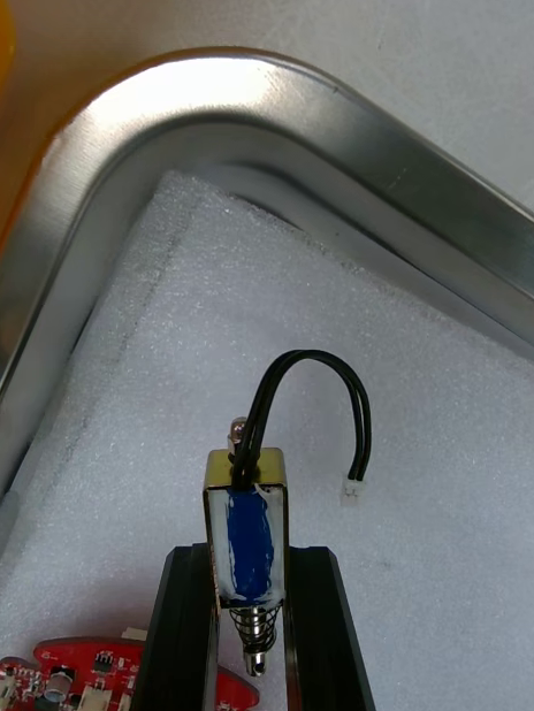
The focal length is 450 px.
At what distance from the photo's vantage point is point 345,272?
110mm

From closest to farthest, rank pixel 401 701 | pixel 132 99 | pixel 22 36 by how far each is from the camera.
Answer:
pixel 132 99, pixel 22 36, pixel 401 701

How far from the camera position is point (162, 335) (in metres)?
0.11

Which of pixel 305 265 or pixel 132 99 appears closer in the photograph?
pixel 132 99

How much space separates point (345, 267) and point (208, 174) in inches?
1.52

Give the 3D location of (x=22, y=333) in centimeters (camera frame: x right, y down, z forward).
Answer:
(-4.7, -0.4, 8.5)

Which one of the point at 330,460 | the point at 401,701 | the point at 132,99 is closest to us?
the point at 132,99

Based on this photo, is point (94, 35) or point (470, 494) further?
point (470, 494)

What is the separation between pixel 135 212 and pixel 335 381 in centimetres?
6.4

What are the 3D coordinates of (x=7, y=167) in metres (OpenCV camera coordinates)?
(-0.061, -0.044, 0.103)

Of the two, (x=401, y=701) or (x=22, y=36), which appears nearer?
(x=22, y=36)

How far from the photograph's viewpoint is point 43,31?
9.5 centimetres

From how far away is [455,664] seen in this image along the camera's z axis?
149mm

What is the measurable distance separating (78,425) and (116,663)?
0.07 meters

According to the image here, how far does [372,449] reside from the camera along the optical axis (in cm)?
12.5

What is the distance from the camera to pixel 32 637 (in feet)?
0.47

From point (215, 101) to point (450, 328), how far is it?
77 millimetres

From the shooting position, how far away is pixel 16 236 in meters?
0.08

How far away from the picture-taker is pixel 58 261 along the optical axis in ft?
0.27

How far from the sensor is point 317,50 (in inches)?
3.86

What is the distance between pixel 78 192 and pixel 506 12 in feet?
0.32

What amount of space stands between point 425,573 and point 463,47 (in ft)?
0.46

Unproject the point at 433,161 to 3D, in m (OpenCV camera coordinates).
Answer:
(0.028, -0.032, 0.075)
